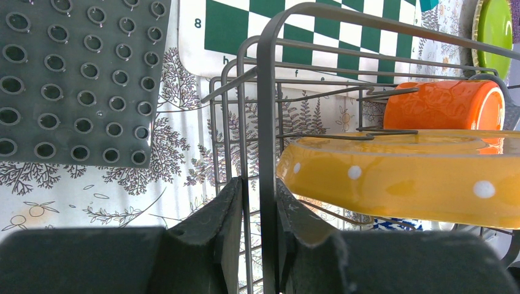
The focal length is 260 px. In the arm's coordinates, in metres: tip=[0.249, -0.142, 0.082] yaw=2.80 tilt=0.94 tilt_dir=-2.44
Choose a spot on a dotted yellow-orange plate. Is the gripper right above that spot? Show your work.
Dotted yellow-orange plate: at (438, 174)
Going straight down, the gripper lands at: (205, 165)
Offset right in the image ≈ 0.040 m
Offset up in the image ≈ 0.012 m (measured parallel to the ground, though from here the point appears below the landing spot)
Image right, in the arm's axes = (cos(yaw), sin(yaw)) = (cos(2.80), sin(2.80)) = (-0.942, 0.335)
Image up, in the arm's axes = (-sin(yaw), cos(yaw)) = (-0.335, -0.942)
Move = offset right · image right + offset up · image up = 0.040 · (-0.942, 0.335) + 0.012 · (-0.335, -0.942) = (-0.042, 0.002) m
Goal = tip + move = (0.249, -0.142) + (-0.042, 0.002) = (0.207, -0.140) m
Length of the move = √((-0.042)² + 0.002²) = 0.042 m
Lined up (within 0.02 m)? 0.042 ≥ 0.02, so no
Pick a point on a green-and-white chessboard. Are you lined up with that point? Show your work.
Green-and-white chessboard: at (219, 22)
Going straight down, the gripper lands at: (205, 165)
Offset right in the image ≈ 0.011 m
Offset up in the image ≈ 0.110 m
Image right, in the arm's axes = (cos(yaw), sin(yaw)) = (cos(2.80), sin(2.80)) = (-0.942, 0.335)
Image up, in the arm's axes = (-sin(yaw), cos(yaw)) = (-0.335, -0.942)
Move = offset right · image right + offset up · image up = 0.011 · (-0.942, 0.335) + 0.110 · (-0.335, -0.942) = (-0.047, -0.100) m
Goal = tip + move = (0.249, -0.142) + (-0.047, -0.100) = (0.202, -0.242) m
Length of the move = √((-0.047)² + (-0.100)²) = 0.110 m
Lined up (within 0.02 m)? 0.110 ≥ 0.02, so no
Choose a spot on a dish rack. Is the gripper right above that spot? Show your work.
Dish rack: at (260, 75)
Going straight down, the gripper lands at: (205, 165)
Offset right in the image ≈ -0.025 m (measured parallel to the ground, though from here the point appears right of the landing spot)
Offset up in the image ≈ 0.052 m
Image right, in the arm's axes = (cos(yaw), sin(yaw)) = (cos(2.80), sin(2.80)) = (-0.942, 0.335)
Image up, in the arm's axes = (-sin(yaw), cos(yaw)) = (-0.335, -0.942)
Move = offset right · image right + offset up · image up = -0.025 · (-0.942, 0.335) + 0.052 · (-0.335, -0.942) = (0.006, -0.057) m
Goal = tip + move = (0.249, -0.142) + (0.006, -0.057) = (0.255, -0.199) m
Length of the move = √(0.006² + (-0.057)²) = 0.057 m
Lined up (within 0.02 m)? 0.057 ≥ 0.02, so no
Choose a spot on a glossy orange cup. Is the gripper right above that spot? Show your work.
Glossy orange cup: at (450, 104)
Going straight down, the gripper lands at: (205, 165)
Offset right in the image ≈ 0.214 m
Offset up in the image ≈ 0.052 m
Image right, in the arm's axes = (cos(yaw), sin(yaw)) = (cos(2.80), sin(2.80)) = (-0.942, 0.335)
Image up, in the arm's axes = (-sin(yaw), cos(yaw)) = (-0.335, -0.942)
Move = offset right · image right + offset up · image up = 0.214 · (-0.942, 0.335) + 0.052 · (-0.335, -0.942) = (-0.219, 0.023) m
Goal = tip + move = (0.249, -0.142) + (-0.219, 0.023) = (0.030, -0.119) m
Length of the move = √((-0.219)² + 0.023²) = 0.220 m
Lined up (within 0.02 m)? 0.220 ≥ 0.02, so no
